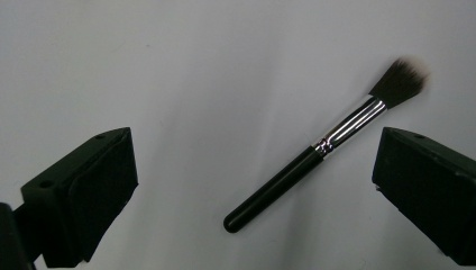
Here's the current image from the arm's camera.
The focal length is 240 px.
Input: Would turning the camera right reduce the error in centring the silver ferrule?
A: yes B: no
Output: A
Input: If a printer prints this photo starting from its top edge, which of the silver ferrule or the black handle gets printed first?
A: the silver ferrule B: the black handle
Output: A
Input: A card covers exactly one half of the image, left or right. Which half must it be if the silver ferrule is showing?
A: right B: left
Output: B
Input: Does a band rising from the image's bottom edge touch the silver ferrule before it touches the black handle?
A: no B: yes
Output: A
